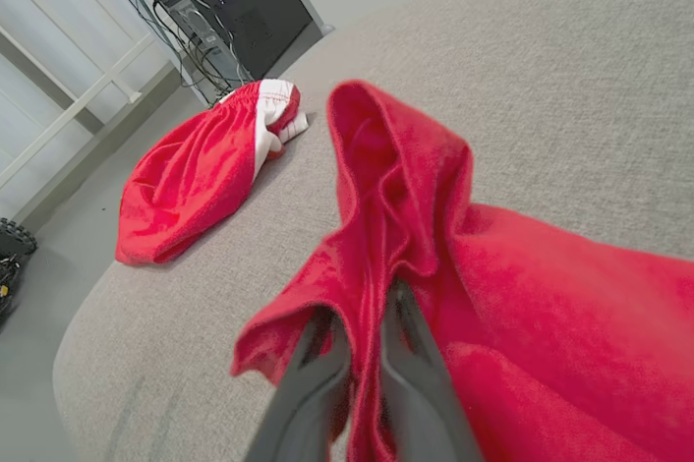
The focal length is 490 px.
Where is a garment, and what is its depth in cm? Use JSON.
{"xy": [187, 189], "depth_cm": 37.7}
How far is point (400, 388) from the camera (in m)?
0.073
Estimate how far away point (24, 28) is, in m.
2.077
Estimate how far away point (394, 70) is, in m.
0.349
